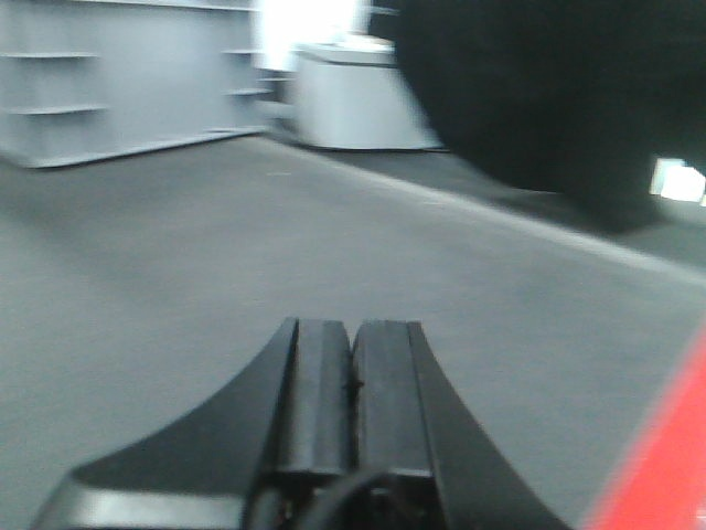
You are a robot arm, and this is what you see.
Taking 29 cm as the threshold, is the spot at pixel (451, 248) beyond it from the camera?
yep
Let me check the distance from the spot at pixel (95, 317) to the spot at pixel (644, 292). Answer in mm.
461
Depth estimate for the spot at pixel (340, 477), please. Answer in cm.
7.0
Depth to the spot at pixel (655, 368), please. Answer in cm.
38.4
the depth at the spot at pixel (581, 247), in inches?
23.1
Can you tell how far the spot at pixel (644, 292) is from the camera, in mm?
500
